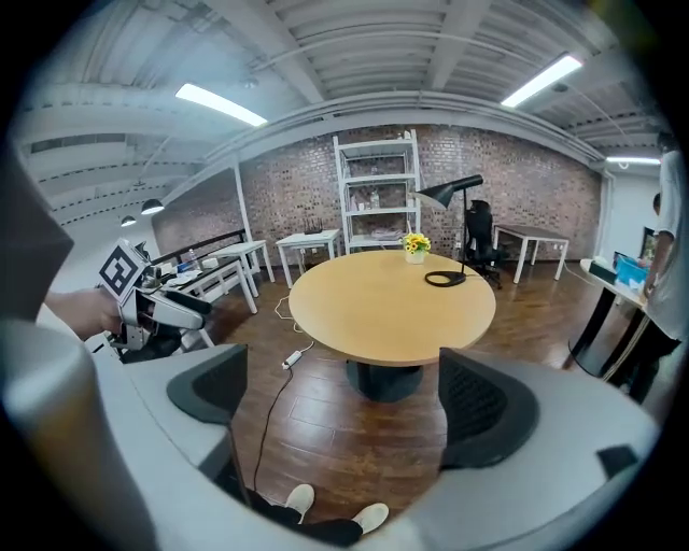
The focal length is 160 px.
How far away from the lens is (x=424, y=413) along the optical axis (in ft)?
2.489

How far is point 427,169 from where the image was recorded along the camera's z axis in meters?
2.199

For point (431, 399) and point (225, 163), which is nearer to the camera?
point (431, 399)

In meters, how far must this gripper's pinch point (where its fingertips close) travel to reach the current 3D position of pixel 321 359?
1.365

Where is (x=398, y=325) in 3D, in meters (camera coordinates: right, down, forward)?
(0.191, 0.178, 0.508)

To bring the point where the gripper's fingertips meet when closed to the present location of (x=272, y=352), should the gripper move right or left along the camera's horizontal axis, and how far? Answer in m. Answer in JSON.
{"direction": "left", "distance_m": 0.642}

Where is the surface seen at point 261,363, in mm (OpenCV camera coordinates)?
(-724, 824, 1264)

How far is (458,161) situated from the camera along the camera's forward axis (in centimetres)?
202.1

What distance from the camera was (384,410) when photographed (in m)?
0.831

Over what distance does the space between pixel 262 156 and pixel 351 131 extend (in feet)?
5.955

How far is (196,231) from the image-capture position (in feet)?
12.650

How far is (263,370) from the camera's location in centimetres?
119.2

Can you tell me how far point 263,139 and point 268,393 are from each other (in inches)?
154.40

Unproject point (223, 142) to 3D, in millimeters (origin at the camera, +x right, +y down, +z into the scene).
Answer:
(-2295, -2519, 2227)

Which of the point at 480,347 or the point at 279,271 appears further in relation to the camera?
the point at 279,271

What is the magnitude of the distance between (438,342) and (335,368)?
1.014 metres

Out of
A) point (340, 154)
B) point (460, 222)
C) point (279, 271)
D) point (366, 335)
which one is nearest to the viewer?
point (366, 335)

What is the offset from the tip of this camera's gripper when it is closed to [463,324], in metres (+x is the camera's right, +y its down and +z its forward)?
(0.414, 0.123, 0.347)

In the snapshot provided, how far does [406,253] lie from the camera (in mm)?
1005

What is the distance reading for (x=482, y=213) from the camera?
160.5 centimetres

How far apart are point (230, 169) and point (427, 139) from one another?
4.000m

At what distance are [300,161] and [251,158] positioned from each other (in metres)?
1.203

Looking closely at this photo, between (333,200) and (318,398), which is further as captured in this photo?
(333,200)

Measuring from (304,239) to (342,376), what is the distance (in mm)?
1777

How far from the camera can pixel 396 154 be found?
7.129 feet

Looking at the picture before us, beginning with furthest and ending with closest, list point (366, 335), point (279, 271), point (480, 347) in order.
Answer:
point (279, 271), point (480, 347), point (366, 335)

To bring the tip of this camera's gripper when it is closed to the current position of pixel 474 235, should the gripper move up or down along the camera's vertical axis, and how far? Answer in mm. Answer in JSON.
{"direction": "up", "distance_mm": 562}
